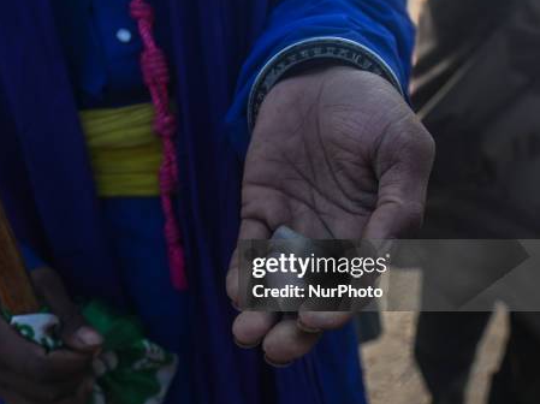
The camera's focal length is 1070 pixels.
Q: The yellow waistband is how far from the camera?
A: Close to 40.2 inches.
Q: The point at (146,33) is how far from the camera?
A: Close to 37.7 inches.
Q: The point at (538,154) is how far from the camera?
A: Close to 48.8 inches.
Q: The point at (178,215) is how far from the camera?
A: Close to 40.3 inches.
Q: The point at (45,136) is how far from the camera?
A: Close to 39.0 inches.
Q: If I drew a straight line from the point at (146,33) to the yellow waistband located at (123,149), how long would it be?
A: Just about 4.8 inches.
